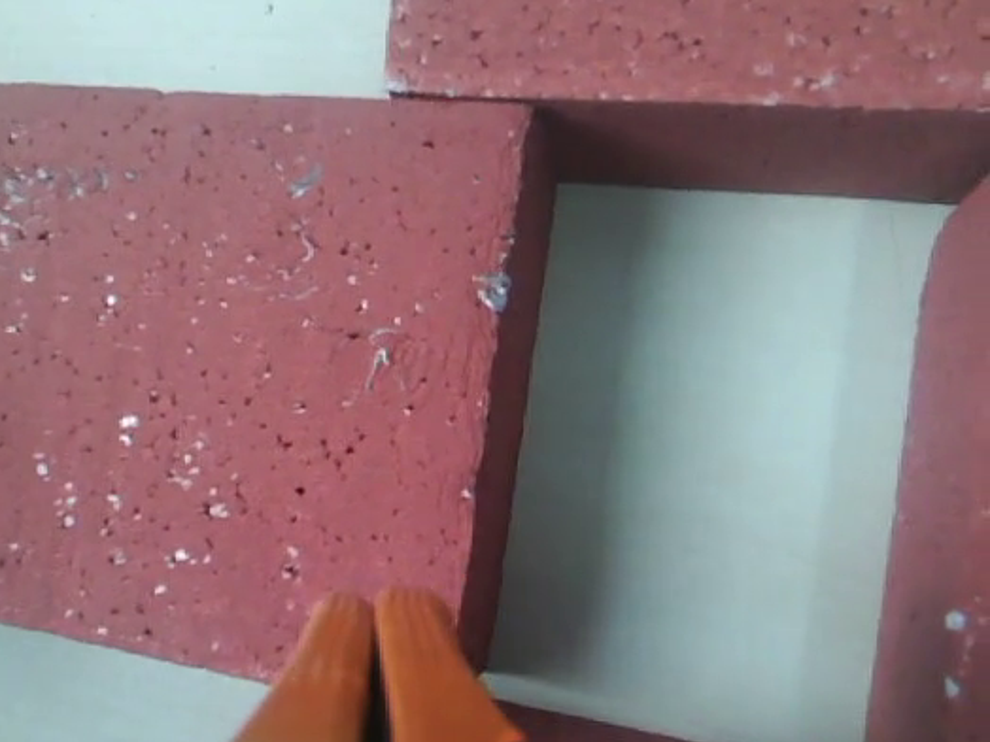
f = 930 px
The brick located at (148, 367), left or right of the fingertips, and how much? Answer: Around 2 inches to the left.
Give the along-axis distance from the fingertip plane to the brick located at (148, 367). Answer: That'd be 4 inches.
